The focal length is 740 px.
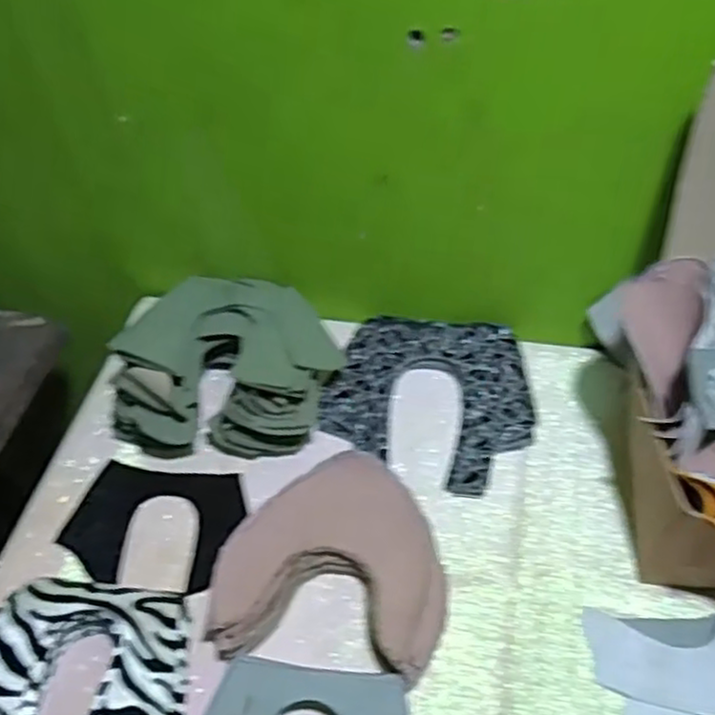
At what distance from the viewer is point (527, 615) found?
1.812 ft

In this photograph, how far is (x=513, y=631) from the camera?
54.3cm

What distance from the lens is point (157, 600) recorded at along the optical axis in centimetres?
55.1

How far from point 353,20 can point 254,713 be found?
492 millimetres

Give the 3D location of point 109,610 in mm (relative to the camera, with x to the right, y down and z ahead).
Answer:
(-184, 188, 538)

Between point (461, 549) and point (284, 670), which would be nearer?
point (284, 670)

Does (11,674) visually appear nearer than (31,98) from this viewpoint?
Yes

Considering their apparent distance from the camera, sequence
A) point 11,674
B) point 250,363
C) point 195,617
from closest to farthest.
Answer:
point 11,674 < point 195,617 < point 250,363

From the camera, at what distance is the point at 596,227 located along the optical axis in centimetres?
64.3

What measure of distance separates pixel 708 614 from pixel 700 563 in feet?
0.152

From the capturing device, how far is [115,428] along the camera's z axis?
0.679 m

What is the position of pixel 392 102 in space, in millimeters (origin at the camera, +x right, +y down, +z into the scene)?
(27, -191, 587)

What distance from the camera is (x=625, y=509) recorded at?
607mm

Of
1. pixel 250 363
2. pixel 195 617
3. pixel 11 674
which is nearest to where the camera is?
pixel 11 674

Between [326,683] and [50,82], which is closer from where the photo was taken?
[326,683]

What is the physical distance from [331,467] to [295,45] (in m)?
0.326

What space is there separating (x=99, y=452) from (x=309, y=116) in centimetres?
34.0

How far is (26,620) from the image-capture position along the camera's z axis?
20.80 inches

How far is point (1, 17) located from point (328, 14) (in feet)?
0.917

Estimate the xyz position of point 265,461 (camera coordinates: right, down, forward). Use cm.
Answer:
(-8.3, 9.5, 66.7)

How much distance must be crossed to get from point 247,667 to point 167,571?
0.120m

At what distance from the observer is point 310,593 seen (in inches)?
22.56

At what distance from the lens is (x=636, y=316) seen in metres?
0.574
